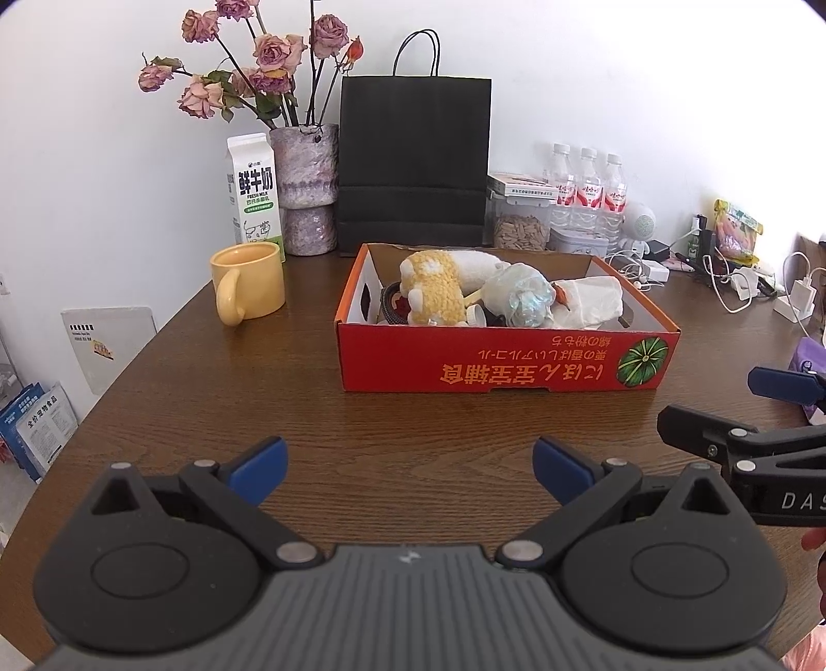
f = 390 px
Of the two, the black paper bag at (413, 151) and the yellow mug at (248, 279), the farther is the black paper bag.
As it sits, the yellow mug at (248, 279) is 76 mm tall.
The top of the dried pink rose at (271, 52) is 381 mm above the table.
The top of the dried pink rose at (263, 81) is 325 mm above the table.
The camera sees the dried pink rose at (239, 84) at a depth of 526 mm.
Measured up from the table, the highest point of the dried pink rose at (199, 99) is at 333 mm.
